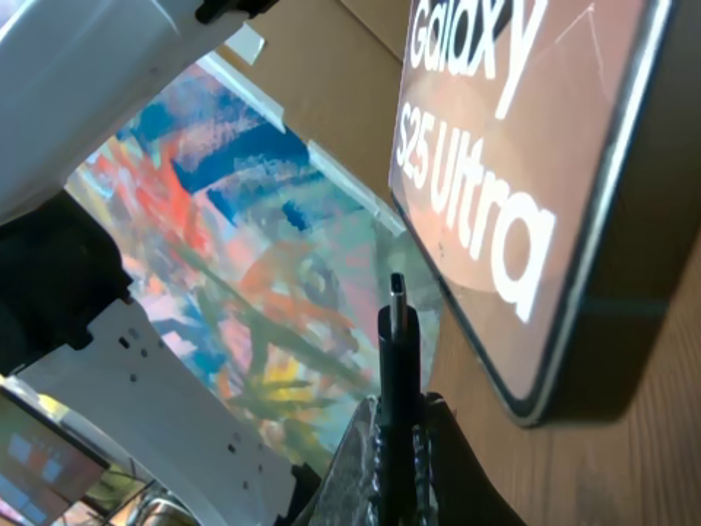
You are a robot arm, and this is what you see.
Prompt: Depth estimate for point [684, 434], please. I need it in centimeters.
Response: I'd estimate 30.3 centimeters.

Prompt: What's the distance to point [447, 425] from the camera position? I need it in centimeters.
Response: About 7.8 centimeters.

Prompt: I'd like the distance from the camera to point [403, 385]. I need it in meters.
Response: I'd say 0.084 meters.

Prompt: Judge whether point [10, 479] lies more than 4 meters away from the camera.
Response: No.

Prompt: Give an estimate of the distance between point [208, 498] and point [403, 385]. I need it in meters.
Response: roughly 0.302 meters

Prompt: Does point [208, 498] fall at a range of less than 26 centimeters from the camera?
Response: No.

